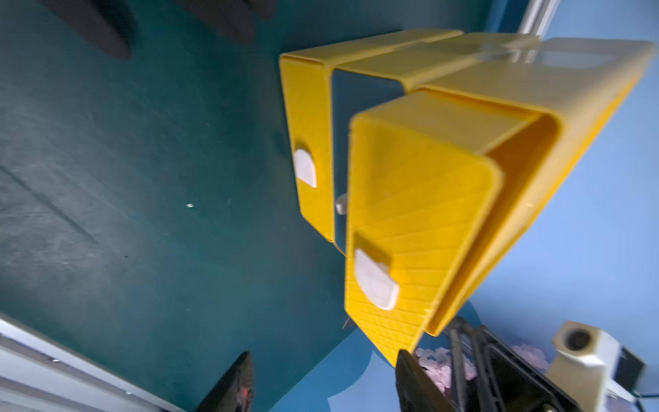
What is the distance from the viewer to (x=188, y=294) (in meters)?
0.29

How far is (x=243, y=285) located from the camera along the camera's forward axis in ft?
1.14

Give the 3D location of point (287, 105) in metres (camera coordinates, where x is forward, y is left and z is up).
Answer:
(0.241, 0.040, 0.112)

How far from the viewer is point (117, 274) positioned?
225mm

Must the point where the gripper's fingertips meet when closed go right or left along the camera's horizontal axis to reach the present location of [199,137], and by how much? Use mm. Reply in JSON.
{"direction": "left", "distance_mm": 116}

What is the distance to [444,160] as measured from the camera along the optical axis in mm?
89

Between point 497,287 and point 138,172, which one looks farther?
point 497,287

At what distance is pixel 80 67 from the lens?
0.487 feet

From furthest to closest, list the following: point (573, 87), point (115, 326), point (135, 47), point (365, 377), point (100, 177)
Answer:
point (365, 377) → point (115, 326) → point (100, 177) → point (135, 47) → point (573, 87)

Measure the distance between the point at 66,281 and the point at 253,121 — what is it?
0.21 m

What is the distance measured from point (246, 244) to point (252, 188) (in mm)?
78

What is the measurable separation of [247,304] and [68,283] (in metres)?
0.22

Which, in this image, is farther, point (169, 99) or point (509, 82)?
point (169, 99)

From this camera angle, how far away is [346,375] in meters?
0.75

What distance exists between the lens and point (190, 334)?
329mm

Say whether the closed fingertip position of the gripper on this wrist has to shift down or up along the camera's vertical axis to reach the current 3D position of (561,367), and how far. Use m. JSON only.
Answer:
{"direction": "down", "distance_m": 0.071}

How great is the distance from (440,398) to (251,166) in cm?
24.9

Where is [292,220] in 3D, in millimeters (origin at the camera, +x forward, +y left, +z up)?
(345, 49, -1)

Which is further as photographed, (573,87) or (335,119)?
(335,119)

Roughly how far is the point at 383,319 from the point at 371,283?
0.04m

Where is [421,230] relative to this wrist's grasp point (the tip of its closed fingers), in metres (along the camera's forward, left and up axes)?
(0.017, -0.047, 0.046)

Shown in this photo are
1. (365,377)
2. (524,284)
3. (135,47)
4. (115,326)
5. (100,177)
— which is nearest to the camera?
(135,47)

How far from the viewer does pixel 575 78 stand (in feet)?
0.39

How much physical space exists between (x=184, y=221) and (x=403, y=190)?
0.23m

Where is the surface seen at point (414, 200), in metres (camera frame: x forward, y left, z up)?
(0.108, -0.042, 0.009)

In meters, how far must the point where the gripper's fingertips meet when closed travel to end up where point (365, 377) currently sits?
0.78

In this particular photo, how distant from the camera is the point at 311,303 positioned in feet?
1.70
